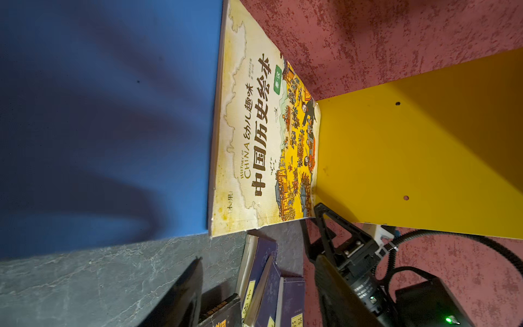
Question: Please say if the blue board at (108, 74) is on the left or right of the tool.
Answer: left

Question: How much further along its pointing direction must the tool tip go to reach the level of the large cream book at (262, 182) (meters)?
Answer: 0.096

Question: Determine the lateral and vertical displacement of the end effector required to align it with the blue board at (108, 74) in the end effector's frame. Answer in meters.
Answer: left 0.073 and up 0.083

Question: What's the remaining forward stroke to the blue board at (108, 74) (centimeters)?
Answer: 3.8

